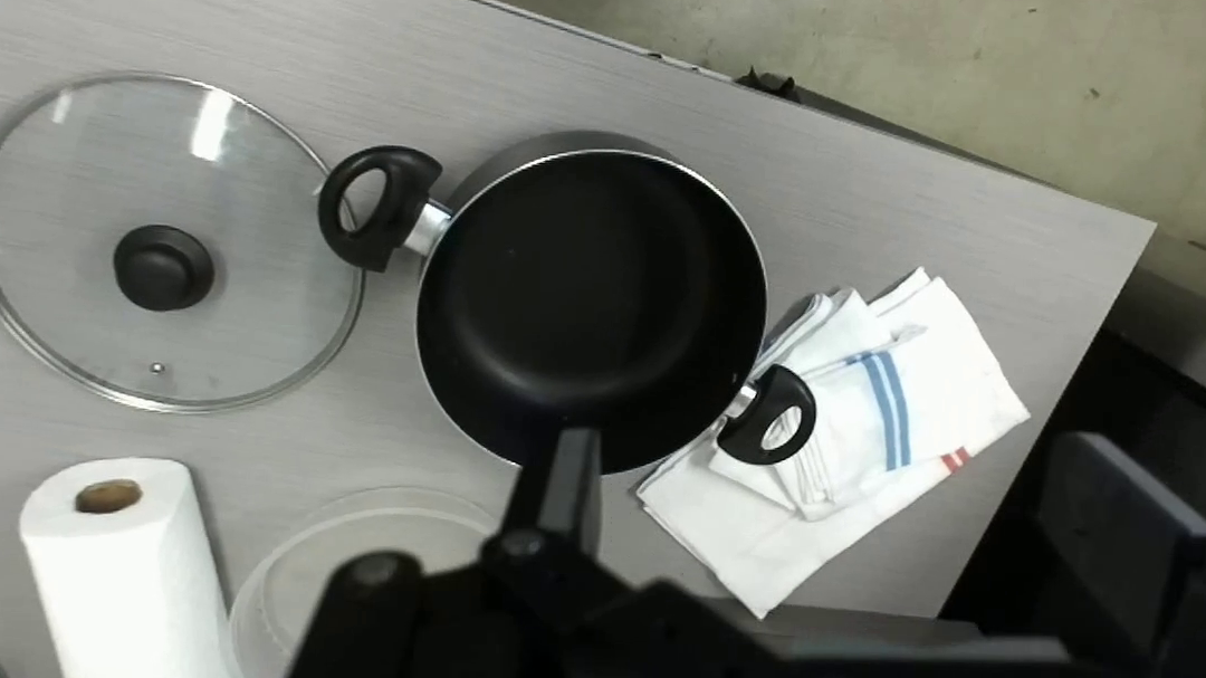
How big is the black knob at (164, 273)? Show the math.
Physical size ≈ 5.6 cm
Edges: (158, 224), (169, 309)
Size in pixels = √((169 - 158)² + (309 - 224)²) = 86 px
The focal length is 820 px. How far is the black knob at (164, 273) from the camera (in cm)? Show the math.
Depth = focal length · physical size / size in pixels = 820 · 5.6 / 86 = 53.4 cm
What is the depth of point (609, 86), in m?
0.590
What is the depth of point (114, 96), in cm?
52.8
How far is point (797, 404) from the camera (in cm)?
61.1
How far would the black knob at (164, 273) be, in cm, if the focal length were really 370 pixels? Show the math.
Depth = focal length · physical size / size in pixels = 370 · 5.6 / 86 = 24.1 cm
